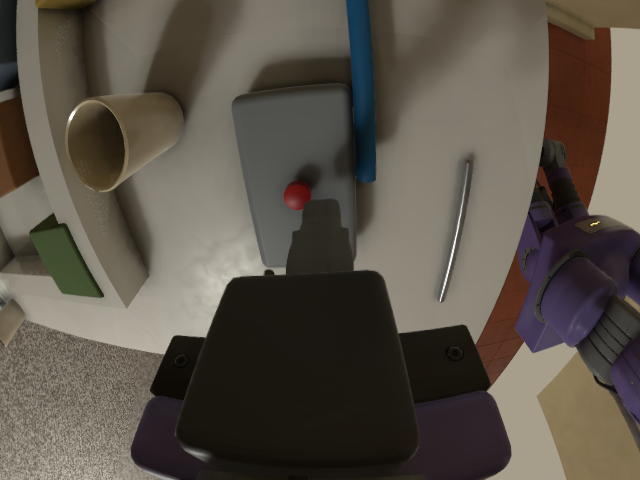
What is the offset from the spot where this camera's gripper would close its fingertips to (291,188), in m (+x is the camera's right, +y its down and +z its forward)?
(-0.019, -0.015, 0.001)

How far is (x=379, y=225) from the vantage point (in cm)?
23.1

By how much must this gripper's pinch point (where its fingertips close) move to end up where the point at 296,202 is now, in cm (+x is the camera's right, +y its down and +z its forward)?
(-1.6, -0.6, 0.4)

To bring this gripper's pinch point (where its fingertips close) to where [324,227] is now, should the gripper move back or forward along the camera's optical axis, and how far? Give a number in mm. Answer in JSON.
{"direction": "back", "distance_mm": 35}

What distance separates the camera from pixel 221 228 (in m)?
0.23

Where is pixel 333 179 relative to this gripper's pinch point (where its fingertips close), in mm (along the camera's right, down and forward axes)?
(8, -23, 11)

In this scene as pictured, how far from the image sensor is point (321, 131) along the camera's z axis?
0.16m

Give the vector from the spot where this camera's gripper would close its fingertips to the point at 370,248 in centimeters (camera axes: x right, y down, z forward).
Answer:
(4.5, 2.6, 7.6)

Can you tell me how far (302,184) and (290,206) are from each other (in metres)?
0.02

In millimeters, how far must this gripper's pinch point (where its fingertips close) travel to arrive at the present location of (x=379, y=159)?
71

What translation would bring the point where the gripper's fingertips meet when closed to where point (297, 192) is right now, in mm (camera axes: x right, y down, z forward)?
(-16, -12, 1)

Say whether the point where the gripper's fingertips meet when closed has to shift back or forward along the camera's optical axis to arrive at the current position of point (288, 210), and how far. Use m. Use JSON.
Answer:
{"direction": "forward", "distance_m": 0.024}

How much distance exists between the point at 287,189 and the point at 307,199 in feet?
0.05

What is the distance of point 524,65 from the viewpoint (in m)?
0.14

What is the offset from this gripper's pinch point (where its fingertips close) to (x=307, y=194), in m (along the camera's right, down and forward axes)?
(-0.009, -0.011, 0.003)

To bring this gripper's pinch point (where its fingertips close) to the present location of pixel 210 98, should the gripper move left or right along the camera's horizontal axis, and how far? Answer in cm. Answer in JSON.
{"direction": "left", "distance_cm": 8.5}

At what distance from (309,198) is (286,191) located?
15 mm

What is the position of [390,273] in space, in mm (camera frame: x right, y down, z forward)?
(70, 33, 259)

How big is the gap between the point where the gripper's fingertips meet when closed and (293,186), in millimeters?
24

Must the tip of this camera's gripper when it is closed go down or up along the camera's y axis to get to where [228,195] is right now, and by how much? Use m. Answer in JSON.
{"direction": "up", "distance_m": 0.020}
